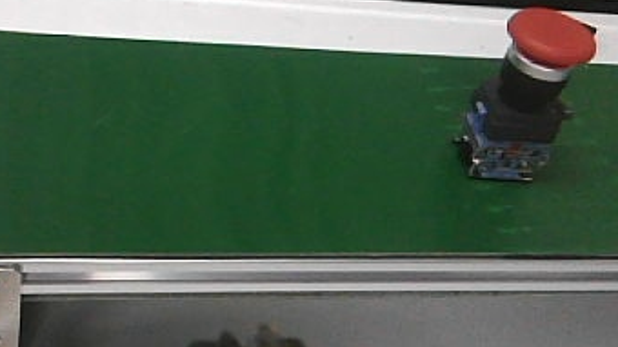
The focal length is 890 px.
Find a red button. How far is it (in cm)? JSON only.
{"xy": [558, 42], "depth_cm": 37.8}
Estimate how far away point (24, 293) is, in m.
0.350
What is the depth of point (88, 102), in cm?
41.3
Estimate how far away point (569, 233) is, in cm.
39.9
